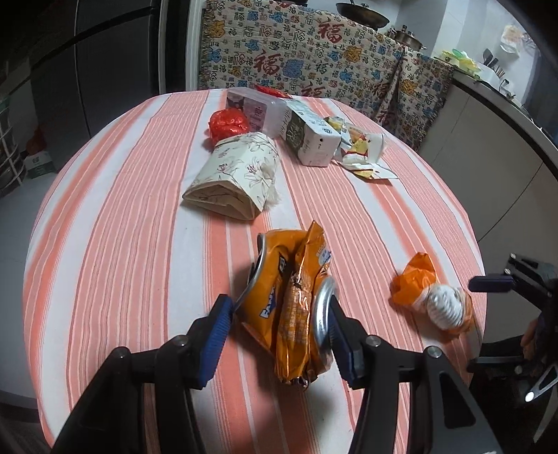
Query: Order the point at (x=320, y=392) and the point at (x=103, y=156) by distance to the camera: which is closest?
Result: point at (x=320, y=392)
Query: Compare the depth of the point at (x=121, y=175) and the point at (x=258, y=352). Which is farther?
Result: point at (x=121, y=175)
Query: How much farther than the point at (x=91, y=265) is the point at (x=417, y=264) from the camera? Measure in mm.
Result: 41
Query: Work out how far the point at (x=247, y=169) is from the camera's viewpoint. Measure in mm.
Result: 161
